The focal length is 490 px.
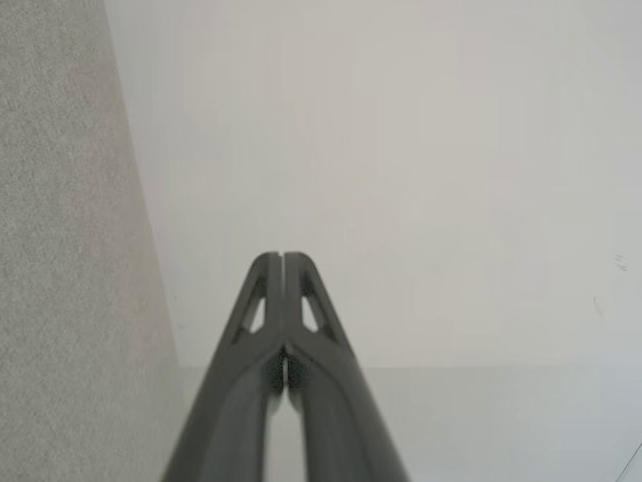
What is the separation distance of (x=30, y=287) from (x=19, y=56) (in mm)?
117

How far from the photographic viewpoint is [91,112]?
31.5 centimetres

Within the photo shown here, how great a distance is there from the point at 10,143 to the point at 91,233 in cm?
10.1

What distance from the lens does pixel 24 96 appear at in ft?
0.760

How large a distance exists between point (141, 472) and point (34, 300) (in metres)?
0.248

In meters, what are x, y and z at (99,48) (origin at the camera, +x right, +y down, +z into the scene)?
(-0.160, -0.139, 0.334)

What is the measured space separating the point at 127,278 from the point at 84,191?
107mm

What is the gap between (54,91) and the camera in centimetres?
26.2

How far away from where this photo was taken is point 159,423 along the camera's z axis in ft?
1.613

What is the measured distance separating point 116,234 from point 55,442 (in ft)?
0.475

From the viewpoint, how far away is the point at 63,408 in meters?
0.286

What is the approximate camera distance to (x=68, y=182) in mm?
281

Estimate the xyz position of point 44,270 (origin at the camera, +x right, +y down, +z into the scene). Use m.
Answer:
(-0.147, 0.016, 0.257)

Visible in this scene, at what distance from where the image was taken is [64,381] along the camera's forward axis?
284 millimetres

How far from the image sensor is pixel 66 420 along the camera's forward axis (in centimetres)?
28.9

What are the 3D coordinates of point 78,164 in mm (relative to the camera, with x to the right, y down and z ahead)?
(-151, -47, 294)

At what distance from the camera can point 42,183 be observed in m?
0.251
